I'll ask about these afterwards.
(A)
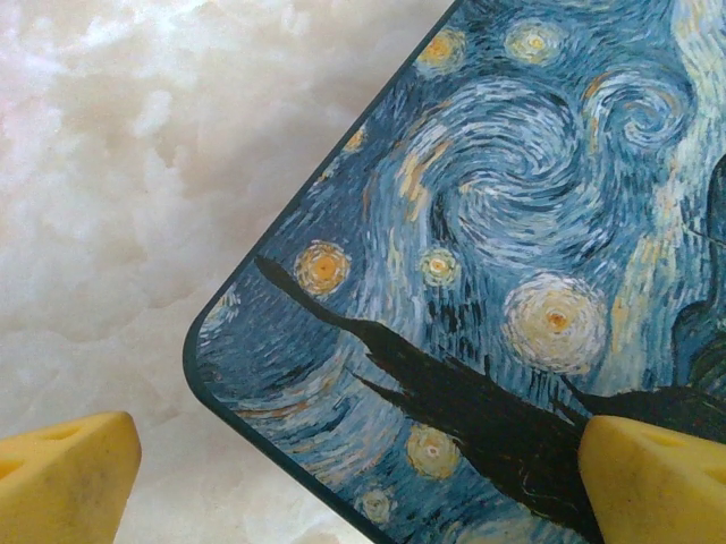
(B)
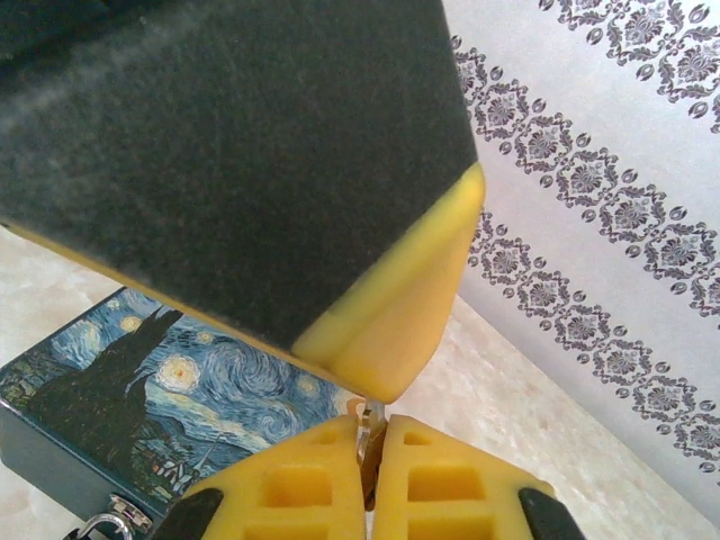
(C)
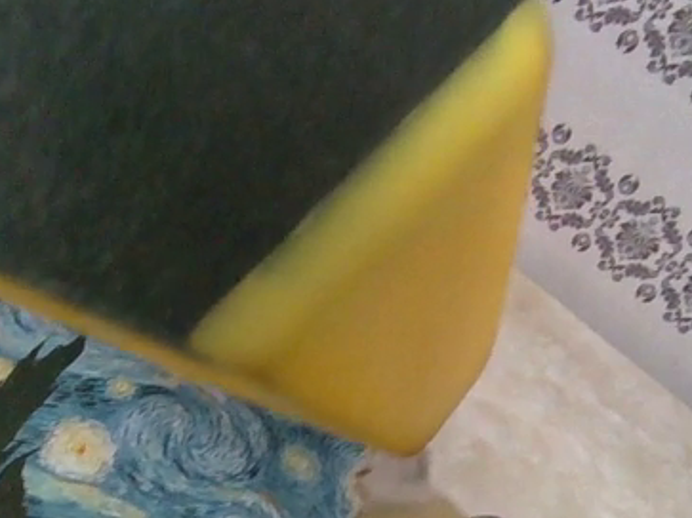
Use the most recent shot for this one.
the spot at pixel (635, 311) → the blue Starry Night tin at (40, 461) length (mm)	447
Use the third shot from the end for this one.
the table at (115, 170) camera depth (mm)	199
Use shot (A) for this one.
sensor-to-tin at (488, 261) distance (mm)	104
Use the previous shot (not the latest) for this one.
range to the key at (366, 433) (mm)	81
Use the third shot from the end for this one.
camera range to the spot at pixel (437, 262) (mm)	104
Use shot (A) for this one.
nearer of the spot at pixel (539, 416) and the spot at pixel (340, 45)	spot at pixel (539, 416)
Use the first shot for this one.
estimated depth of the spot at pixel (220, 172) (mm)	197
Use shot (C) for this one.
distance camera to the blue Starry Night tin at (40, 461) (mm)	234
